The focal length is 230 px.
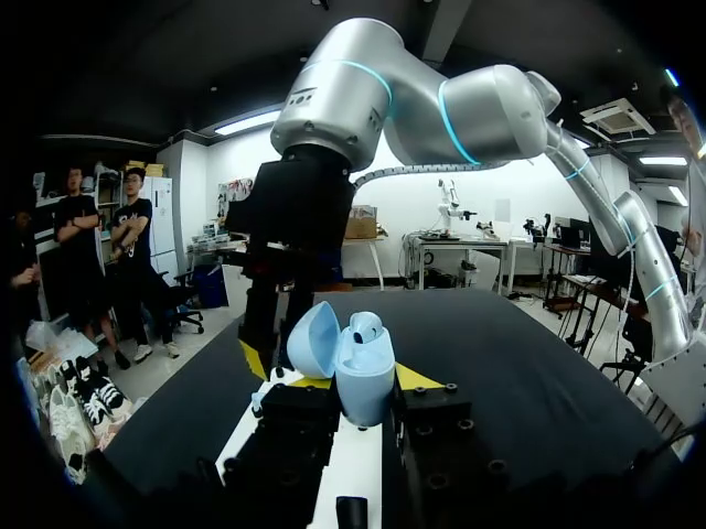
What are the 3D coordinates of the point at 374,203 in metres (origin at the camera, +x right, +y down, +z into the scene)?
(0.071, -0.980, 2.964)

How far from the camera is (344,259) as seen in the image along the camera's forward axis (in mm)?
3139

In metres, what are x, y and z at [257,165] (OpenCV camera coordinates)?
(-1.664, -1.670, 2.902)

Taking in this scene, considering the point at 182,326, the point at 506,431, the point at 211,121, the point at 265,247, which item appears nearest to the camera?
the point at 265,247

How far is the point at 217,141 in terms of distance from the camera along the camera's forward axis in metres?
2.807

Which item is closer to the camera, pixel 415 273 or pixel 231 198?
pixel 415 273

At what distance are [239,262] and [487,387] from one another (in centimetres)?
31.4

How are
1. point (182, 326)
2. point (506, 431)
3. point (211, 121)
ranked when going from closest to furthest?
point (506, 431) < point (182, 326) < point (211, 121)

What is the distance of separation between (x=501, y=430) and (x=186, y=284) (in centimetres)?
341.2

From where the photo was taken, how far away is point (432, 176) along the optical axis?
9.268ft

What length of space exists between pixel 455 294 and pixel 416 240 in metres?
1.740

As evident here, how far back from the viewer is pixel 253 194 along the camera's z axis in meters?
0.160

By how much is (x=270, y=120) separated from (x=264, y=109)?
0.262 m

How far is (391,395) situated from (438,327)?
1.218 ft

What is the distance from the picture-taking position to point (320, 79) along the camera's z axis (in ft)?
0.436

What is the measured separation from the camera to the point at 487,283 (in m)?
2.554

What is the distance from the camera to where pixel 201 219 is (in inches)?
116.50

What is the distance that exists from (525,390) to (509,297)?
2.837 m

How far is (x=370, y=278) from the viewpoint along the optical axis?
321.8 cm

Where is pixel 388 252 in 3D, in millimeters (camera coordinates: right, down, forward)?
(263, -330, 3093)

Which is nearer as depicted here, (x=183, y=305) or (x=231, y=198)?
(x=183, y=305)

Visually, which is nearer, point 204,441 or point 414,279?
point 204,441

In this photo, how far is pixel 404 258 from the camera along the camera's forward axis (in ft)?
10.178
